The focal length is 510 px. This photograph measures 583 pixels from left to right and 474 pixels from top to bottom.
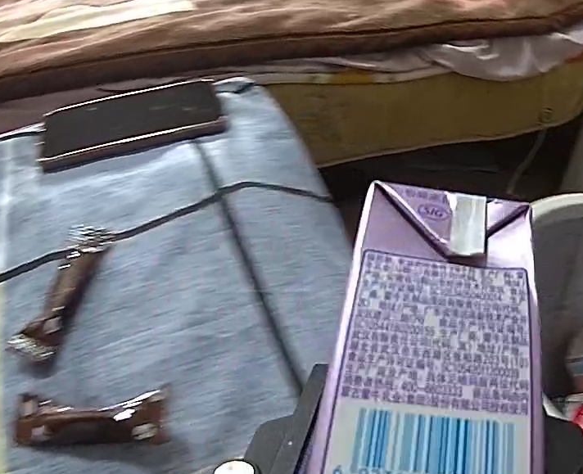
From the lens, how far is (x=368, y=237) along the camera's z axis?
10.0 centimetres

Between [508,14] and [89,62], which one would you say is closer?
[89,62]

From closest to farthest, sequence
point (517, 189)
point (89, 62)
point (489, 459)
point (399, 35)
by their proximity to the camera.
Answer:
point (489, 459) → point (89, 62) → point (399, 35) → point (517, 189)

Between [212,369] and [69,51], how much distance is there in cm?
62.4

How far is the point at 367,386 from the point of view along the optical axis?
7.9 cm

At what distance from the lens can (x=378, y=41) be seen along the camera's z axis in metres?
0.763

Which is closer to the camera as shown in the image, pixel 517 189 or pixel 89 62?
pixel 89 62

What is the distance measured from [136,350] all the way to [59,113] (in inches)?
10.36

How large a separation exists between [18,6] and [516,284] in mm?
1231

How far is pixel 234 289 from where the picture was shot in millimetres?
265

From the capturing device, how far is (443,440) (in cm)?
7.0

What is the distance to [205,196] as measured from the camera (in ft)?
1.038

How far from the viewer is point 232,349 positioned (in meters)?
0.239

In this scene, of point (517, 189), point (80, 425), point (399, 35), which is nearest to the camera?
point (80, 425)

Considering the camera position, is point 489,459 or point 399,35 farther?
point 399,35

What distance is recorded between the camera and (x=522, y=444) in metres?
0.068

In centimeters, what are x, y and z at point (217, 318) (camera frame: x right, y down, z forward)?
(-3.8, 4.1, 25.3)

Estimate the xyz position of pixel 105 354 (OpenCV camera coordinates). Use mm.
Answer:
(-96, 57, 240)

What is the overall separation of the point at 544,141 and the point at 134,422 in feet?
3.536

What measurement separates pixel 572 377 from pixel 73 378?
35.9 centimetres

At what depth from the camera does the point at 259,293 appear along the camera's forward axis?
0.860 ft

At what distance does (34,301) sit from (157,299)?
7.9 centimetres

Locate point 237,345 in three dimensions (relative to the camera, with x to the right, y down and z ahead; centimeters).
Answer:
(-2.7, 5.1, 24.1)
